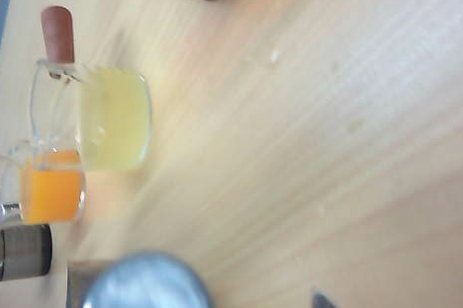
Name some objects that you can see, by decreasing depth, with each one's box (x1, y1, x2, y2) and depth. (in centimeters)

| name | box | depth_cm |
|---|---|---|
| brown wooden handle | [42, 6, 74, 63] | 27.3 |
| glass of yellow liquid | [30, 59, 151, 171] | 23.7 |

